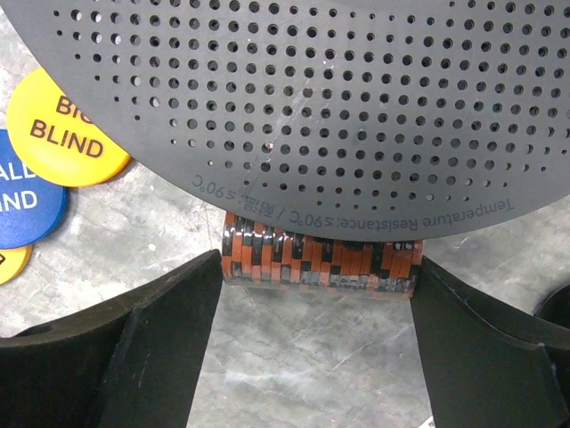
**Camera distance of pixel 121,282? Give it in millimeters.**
Somewhere near 179mm.

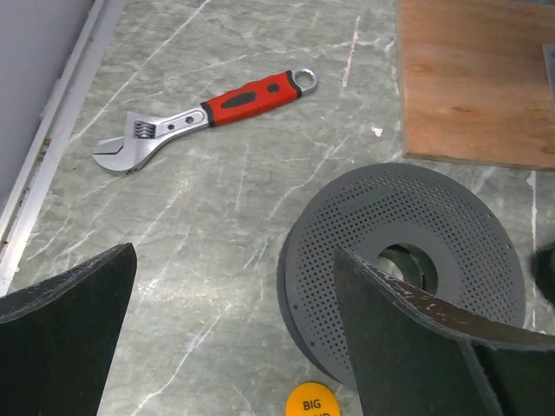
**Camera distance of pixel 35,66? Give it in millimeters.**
Somewhere near 389mm.

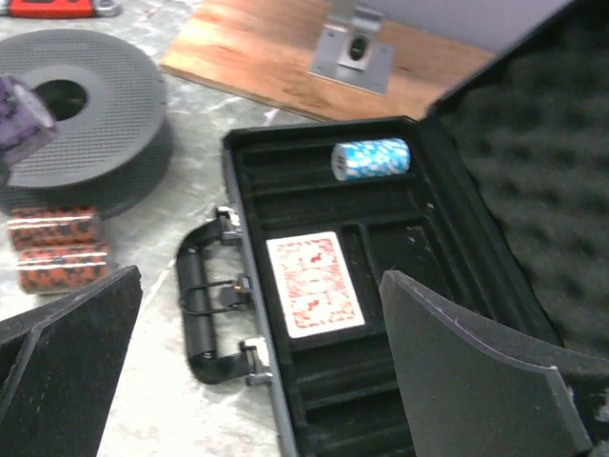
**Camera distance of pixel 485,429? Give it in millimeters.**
Somewhere near 79mm.

